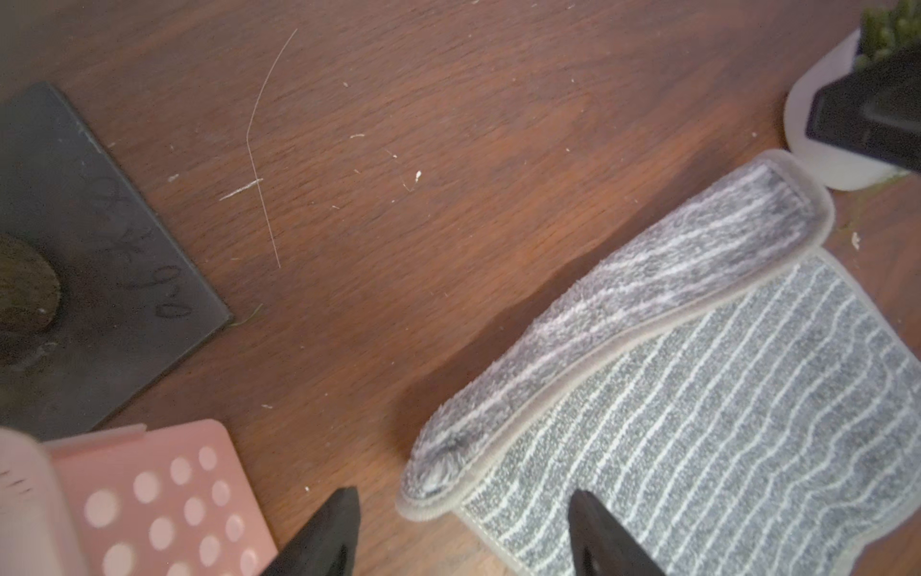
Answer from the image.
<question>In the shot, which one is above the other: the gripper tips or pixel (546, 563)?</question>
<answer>the gripper tips</answer>
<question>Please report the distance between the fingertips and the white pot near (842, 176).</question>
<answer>~27.8 cm</answer>
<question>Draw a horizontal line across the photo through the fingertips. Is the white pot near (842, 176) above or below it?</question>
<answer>above</answer>
